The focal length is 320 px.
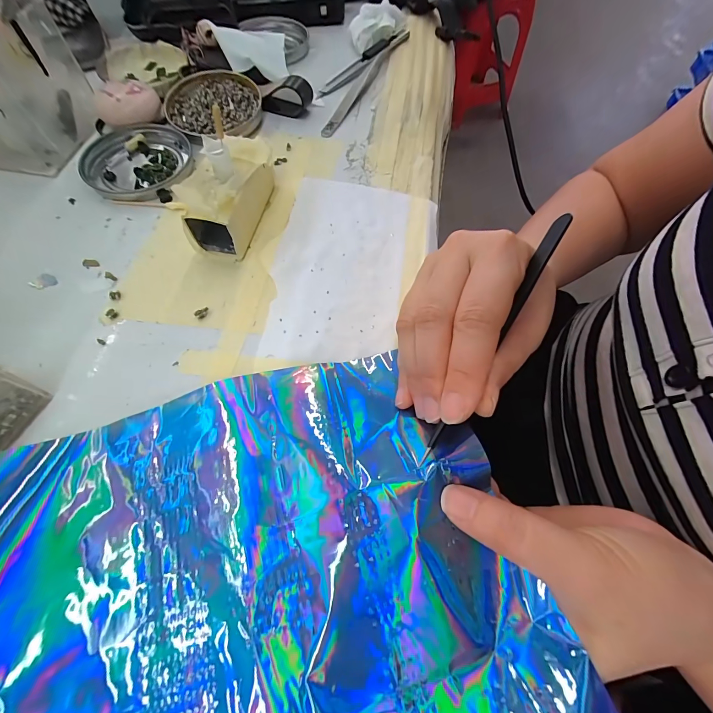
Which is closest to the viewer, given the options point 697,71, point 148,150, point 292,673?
point 292,673

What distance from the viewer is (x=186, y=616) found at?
131 millimetres

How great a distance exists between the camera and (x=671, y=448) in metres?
0.171

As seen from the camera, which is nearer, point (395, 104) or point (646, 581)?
point (646, 581)

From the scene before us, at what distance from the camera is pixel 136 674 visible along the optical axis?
0.412ft

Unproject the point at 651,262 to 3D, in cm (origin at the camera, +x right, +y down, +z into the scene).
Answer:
(17.4, -5.5, 19.2)

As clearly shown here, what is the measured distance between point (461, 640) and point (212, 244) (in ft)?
0.828

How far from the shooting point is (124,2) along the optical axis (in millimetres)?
318

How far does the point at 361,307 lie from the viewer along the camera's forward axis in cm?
20.6

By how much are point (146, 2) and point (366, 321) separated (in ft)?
1.380

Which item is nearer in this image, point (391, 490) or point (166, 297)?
point (391, 490)

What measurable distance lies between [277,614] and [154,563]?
0.061 metres

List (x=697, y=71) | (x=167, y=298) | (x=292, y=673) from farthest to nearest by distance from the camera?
(x=697, y=71) → (x=167, y=298) → (x=292, y=673)

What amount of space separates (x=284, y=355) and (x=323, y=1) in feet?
1.393

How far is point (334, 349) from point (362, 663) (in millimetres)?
139

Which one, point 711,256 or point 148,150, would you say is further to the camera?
point 148,150

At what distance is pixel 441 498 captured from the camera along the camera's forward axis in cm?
14.4

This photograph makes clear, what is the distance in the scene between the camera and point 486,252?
0.487ft

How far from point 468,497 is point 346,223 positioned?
0.193 metres

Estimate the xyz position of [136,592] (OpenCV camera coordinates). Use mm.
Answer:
(-93, 100, 138)

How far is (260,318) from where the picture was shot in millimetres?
202

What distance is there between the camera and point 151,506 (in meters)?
0.150

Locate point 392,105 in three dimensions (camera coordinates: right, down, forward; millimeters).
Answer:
(33, -231, 298)
